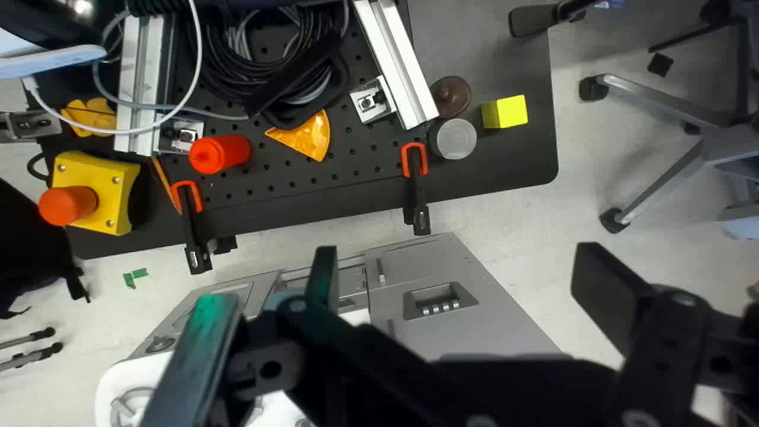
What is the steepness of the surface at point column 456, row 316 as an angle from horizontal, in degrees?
87
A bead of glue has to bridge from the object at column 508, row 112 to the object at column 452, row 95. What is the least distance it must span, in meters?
0.02
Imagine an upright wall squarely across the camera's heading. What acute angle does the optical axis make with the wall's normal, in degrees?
75
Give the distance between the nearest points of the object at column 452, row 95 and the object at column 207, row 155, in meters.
0.21
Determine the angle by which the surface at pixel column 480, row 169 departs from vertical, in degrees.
90
